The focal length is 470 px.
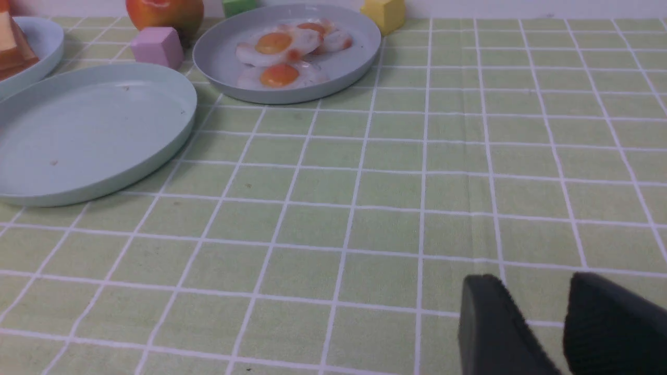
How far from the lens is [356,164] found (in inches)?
14.26

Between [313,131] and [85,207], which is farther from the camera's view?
[313,131]

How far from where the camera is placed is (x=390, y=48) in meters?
0.496

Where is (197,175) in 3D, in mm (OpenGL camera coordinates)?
(-112, 16, -363)

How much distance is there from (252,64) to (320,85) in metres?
0.099

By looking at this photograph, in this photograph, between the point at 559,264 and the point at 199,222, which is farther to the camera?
the point at 199,222

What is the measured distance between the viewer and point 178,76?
438 mm

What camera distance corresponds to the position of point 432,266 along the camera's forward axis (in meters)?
0.288

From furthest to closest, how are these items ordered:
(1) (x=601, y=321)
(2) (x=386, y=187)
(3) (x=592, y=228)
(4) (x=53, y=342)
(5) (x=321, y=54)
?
(5) (x=321, y=54) → (2) (x=386, y=187) → (3) (x=592, y=228) → (4) (x=53, y=342) → (1) (x=601, y=321)

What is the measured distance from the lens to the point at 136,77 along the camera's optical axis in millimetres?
458

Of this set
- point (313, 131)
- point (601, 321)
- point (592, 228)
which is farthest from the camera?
point (313, 131)

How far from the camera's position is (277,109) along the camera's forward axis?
0.424 meters

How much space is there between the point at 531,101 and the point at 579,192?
0.117 metres

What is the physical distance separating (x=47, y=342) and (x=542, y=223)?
0.999ft

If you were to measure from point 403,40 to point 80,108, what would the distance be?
0.325m

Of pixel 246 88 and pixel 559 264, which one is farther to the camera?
pixel 246 88

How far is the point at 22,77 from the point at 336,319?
1.347ft

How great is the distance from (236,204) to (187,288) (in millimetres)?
74

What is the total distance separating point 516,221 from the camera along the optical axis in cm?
31.1

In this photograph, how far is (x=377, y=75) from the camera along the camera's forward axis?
45.8 centimetres

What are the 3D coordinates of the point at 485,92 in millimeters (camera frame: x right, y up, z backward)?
(128, 93, -426)

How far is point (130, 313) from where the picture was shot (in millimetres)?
276

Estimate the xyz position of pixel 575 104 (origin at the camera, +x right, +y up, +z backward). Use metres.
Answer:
(0.197, 0.078, -0.404)
